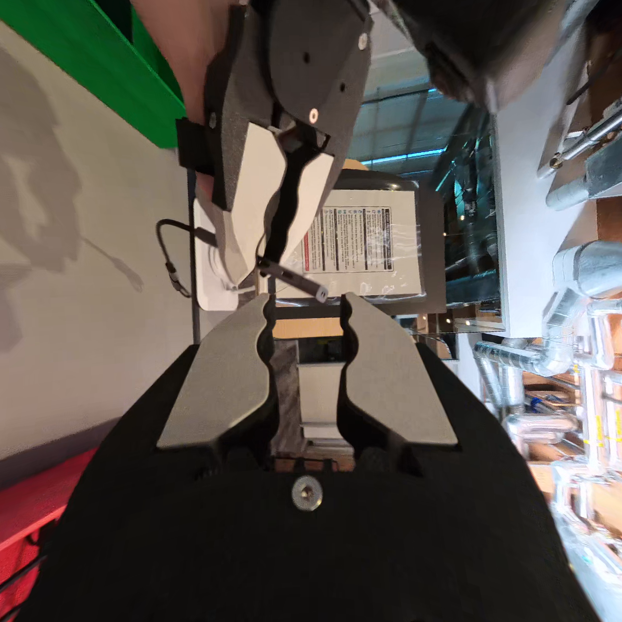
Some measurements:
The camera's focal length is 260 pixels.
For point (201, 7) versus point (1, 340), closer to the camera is point (201, 7).
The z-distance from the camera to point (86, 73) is 28cm.
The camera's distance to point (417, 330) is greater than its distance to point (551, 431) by 163cm.
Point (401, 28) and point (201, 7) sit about 8cm from each other.
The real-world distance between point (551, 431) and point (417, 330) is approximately 199cm.
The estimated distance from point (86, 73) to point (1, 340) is 29cm.
